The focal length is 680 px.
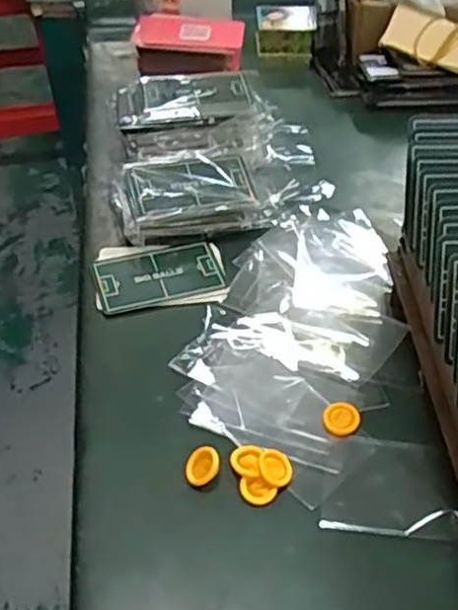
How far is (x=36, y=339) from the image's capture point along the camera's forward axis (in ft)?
4.808

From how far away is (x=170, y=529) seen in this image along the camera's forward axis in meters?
0.340

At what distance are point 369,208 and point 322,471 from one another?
25.8cm

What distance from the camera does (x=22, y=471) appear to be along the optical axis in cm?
121.9

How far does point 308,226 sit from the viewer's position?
506 millimetres

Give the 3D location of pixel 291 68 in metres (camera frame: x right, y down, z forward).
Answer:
(0.064, -0.238, 0.712)

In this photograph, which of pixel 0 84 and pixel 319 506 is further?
pixel 0 84

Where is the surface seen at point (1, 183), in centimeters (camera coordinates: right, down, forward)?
(-62.7, -33.3, 197.0)

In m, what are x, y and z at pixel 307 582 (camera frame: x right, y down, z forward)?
(0.038, 0.134, 0.320)

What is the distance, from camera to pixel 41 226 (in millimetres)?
1725

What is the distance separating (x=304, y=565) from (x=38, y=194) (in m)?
1.612

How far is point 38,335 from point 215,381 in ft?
3.764

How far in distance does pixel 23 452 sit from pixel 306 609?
3.384 feet

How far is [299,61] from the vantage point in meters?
0.709

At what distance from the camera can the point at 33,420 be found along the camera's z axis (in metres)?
1.301

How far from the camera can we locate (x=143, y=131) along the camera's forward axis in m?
0.532

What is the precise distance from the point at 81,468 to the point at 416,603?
184mm

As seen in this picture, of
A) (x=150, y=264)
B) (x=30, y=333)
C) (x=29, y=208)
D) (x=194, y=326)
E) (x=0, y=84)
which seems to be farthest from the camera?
(x=0, y=84)

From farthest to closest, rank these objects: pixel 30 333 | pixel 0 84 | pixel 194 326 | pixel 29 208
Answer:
1. pixel 0 84
2. pixel 29 208
3. pixel 30 333
4. pixel 194 326

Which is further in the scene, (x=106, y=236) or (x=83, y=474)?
(x=106, y=236)

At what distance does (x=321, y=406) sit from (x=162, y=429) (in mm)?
92

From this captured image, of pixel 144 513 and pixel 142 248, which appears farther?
pixel 142 248

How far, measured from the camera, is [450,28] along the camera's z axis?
0.641 m
